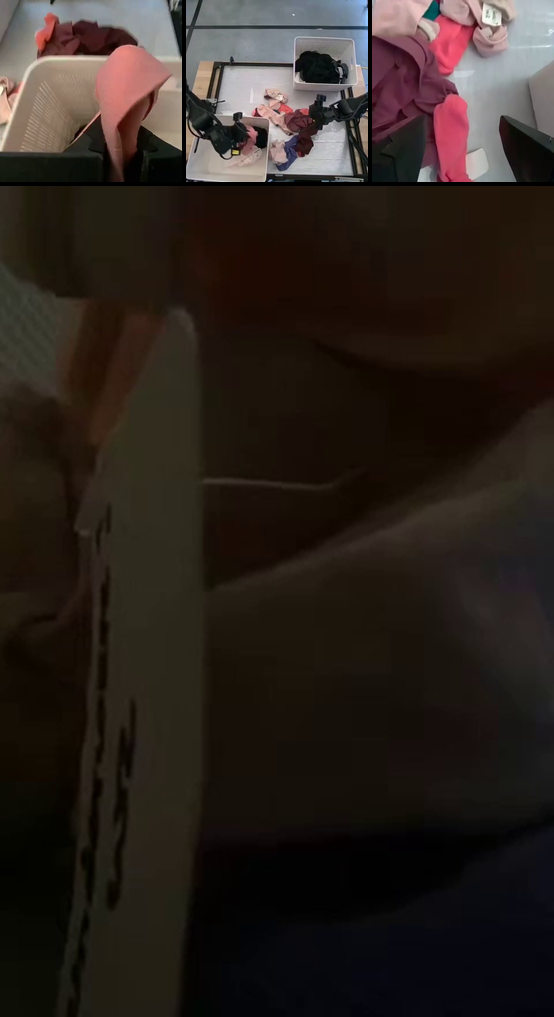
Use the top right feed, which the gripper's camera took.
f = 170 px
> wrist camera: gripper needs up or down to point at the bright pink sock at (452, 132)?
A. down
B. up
A
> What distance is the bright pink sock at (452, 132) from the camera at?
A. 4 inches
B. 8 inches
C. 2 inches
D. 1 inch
B
